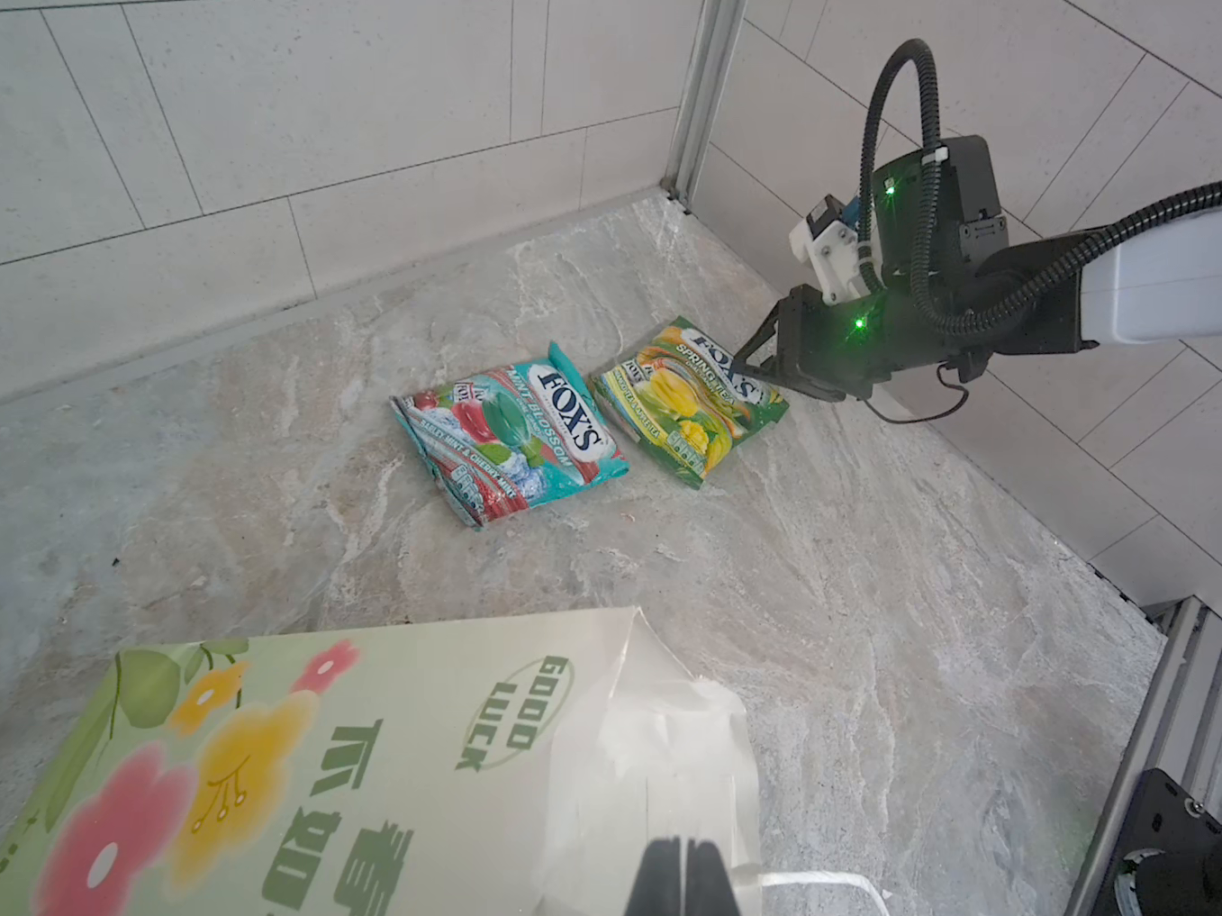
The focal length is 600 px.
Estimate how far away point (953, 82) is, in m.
0.552
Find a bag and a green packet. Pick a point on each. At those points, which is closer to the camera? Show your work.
Bag: at (516, 445), depth ≈ 45.5 cm
Green packet: at (696, 407), depth ≈ 51.7 cm
Depths: 45.5 < 51.7
Answer: bag
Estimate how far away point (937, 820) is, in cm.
42.5
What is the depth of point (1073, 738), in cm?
49.0
